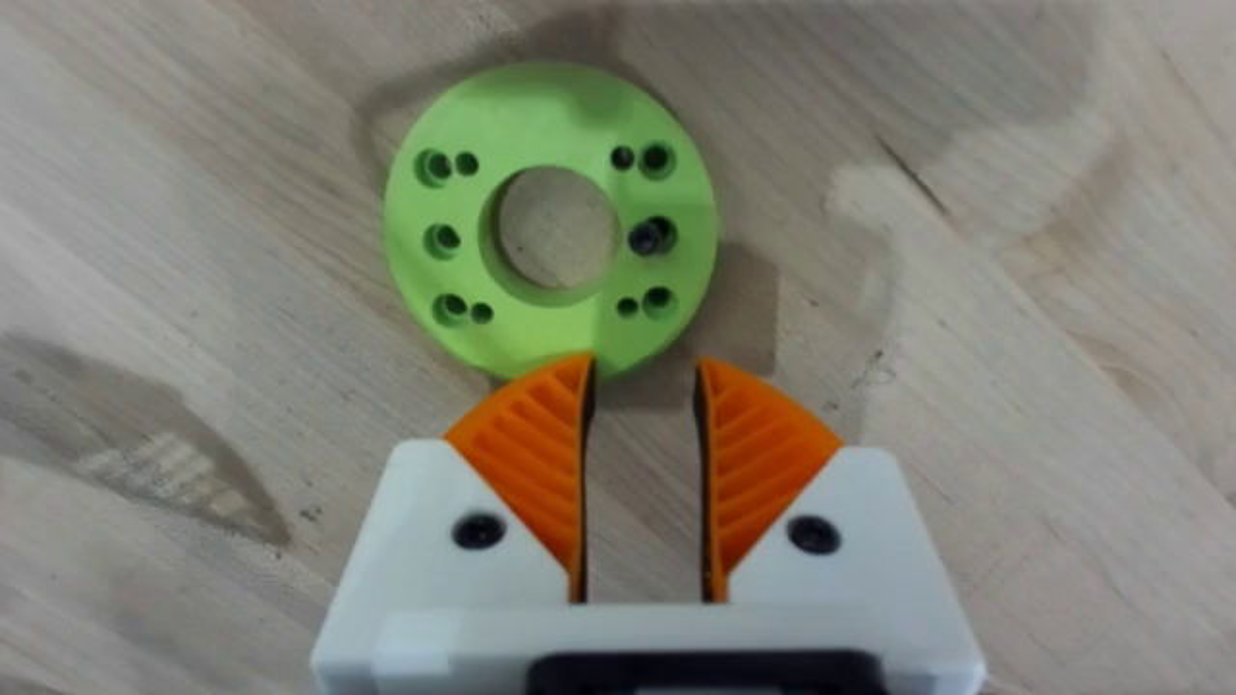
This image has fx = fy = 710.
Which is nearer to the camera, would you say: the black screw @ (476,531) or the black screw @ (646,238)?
black screw @ (476,531)
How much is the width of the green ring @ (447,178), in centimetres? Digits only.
8.7
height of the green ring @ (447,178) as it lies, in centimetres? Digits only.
2.3
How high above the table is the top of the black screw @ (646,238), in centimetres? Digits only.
2.4
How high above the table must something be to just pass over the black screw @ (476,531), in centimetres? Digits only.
11.2
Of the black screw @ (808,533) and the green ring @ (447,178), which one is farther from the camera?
green ring
